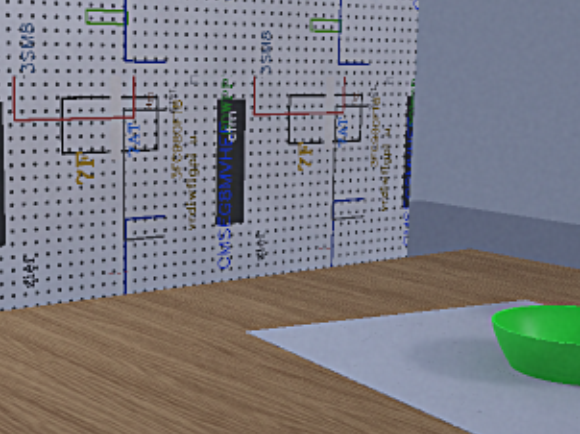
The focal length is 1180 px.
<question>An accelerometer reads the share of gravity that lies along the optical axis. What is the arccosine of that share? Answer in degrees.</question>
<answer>82</answer>
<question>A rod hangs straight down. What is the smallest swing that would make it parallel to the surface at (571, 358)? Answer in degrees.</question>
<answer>22</answer>
